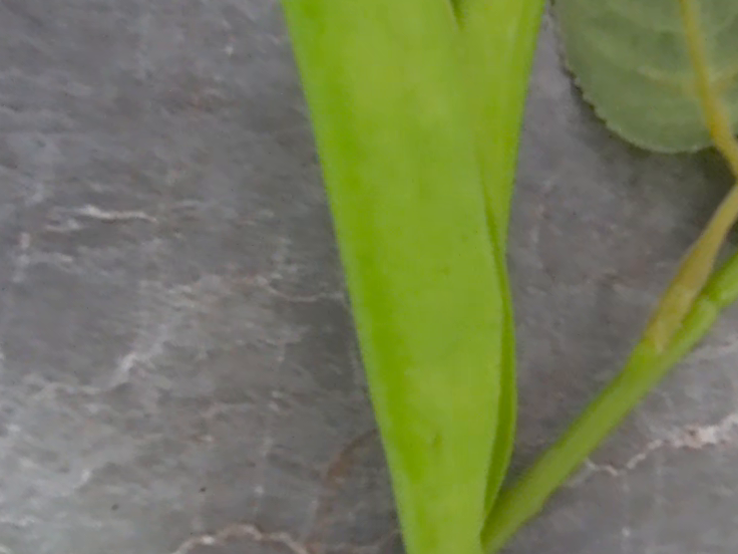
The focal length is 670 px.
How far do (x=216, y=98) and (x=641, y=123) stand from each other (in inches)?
2.34

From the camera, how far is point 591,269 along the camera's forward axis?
9.7 centimetres

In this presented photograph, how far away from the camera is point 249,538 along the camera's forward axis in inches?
3.73

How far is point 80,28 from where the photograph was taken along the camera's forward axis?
98 mm

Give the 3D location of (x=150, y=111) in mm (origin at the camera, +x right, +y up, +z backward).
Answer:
(-29, 21, -97)

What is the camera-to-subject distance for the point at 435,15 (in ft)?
0.28

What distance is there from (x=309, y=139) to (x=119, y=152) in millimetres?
26

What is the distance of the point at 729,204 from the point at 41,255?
0.312ft

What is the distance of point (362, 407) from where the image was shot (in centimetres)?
9.6

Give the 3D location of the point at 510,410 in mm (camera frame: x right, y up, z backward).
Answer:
(20, -18, -91)

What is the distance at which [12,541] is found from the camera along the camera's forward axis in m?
0.09

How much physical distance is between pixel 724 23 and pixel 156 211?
0.266 ft

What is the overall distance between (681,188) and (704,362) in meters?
0.03

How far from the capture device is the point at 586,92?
97mm

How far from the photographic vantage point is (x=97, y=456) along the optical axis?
0.312 ft

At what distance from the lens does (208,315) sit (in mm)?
96

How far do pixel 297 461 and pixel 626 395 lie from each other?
0.05 meters

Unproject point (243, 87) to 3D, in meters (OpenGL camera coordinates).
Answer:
(-0.017, 0.024, -0.098)
